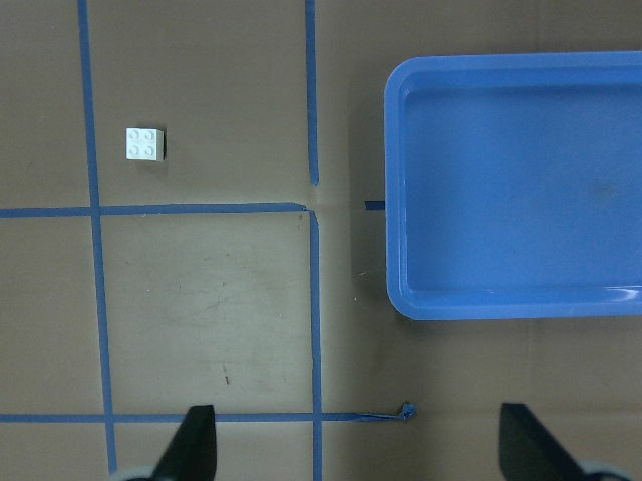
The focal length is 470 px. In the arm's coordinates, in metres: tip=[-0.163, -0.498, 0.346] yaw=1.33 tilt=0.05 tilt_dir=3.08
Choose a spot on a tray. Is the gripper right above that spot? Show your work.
Tray: at (514, 150)
Where the gripper would land: (340, 274)
Offset right in the image ≈ 0.187 m
Offset up in the image ≈ 0.129 m
Image right, in the arm's axes = (cos(yaw), sin(yaw)) = (cos(1.33), sin(1.33)) = (0.238, 0.971)
Image up, in the arm's axes = (-sin(yaw), cos(yaw)) = (-0.971, 0.238)
Move = offset right × image right + offset up × image up = 0.187 × (0.238, 0.971) + 0.129 × (-0.971, 0.238) = (-0.081, 0.212) m
Goal = tip + move = (-0.163, -0.498) + (-0.081, 0.212) = (-0.244, -0.286) m
Length of the move = √((-0.081)² + 0.212²) = 0.227 m
Lined up (within 0.02 m)? 0.227 ≥ 0.02, so no
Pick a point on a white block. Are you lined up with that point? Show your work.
White block: at (143, 142)
Where the gripper would land: (340, 274)
Offset right in the image ≈ -0.203 m
Offset up in the image ≈ 0.147 m
Image right, in the arm's axes = (cos(yaw), sin(yaw)) = (cos(1.33), sin(1.33)) = (0.238, 0.971)
Image up, in the arm's axes = (-sin(yaw), cos(yaw)) = (-0.971, 0.238)
Move = offset right × image right + offset up × image up = -0.203 × (0.238, 0.971) + 0.147 × (-0.971, 0.238) = (-0.191, -0.162) m
Goal = tip + move = (-0.163, -0.498) + (-0.191, -0.162) = (-0.354, -0.660) m
Length of the move = √((-0.191)² + (-0.162)²) = 0.250 m
Lined up (within 0.02 m)? 0.250 ≥ 0.02, so no
